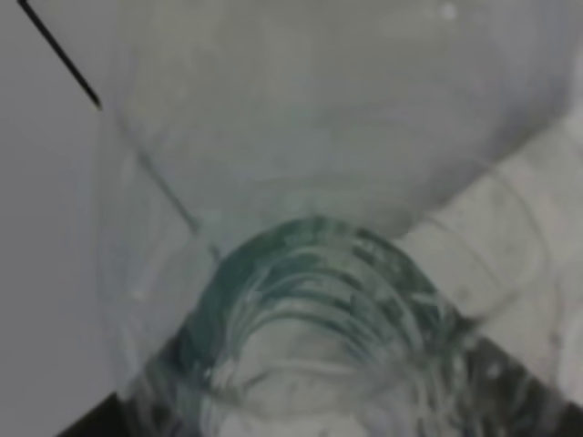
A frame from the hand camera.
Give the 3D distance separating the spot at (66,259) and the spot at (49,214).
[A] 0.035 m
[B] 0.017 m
A
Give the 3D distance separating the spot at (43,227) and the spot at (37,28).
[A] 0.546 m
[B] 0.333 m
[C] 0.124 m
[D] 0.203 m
C
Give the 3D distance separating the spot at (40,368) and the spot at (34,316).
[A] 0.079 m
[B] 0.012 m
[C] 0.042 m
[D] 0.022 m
C
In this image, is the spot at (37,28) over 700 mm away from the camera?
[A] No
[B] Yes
A
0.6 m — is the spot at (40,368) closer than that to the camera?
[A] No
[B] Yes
B
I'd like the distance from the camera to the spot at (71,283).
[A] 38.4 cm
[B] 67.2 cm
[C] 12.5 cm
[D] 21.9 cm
A
